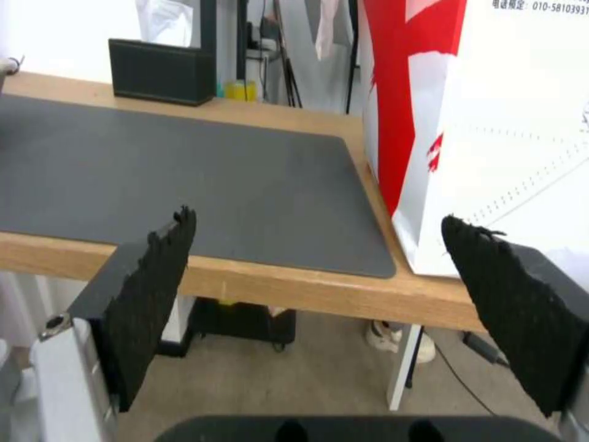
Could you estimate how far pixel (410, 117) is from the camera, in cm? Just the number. 23.3
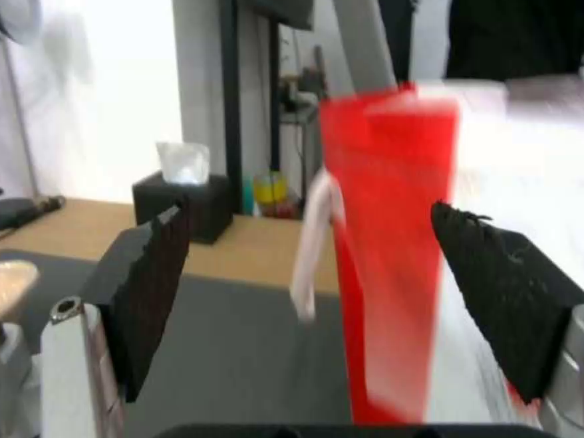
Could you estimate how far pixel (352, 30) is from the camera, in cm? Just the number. 177.9
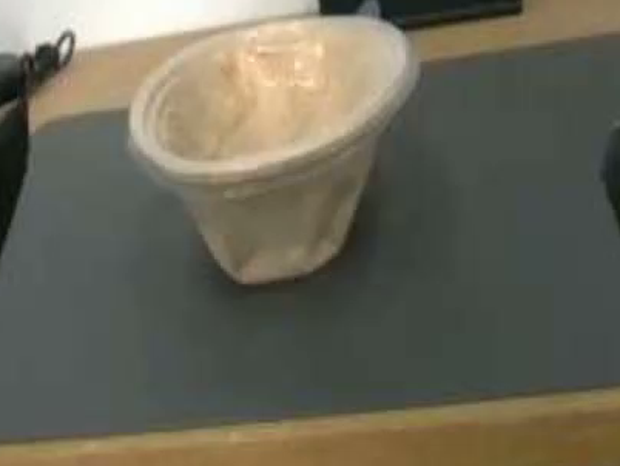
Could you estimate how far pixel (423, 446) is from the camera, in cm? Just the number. 29.9
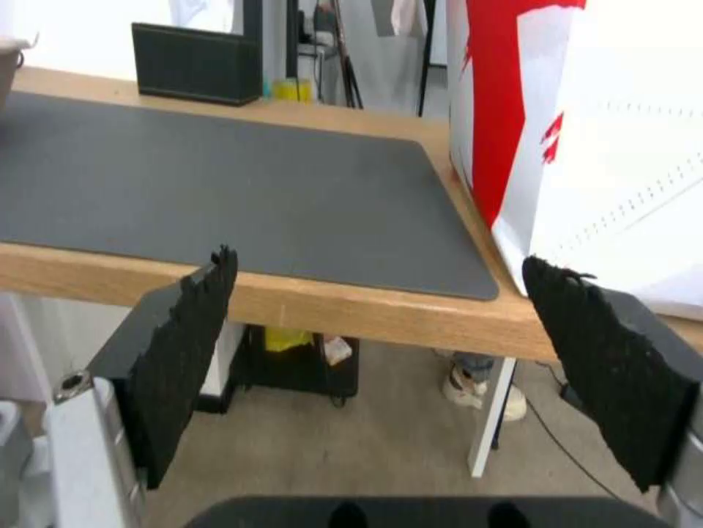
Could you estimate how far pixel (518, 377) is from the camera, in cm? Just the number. 141.9
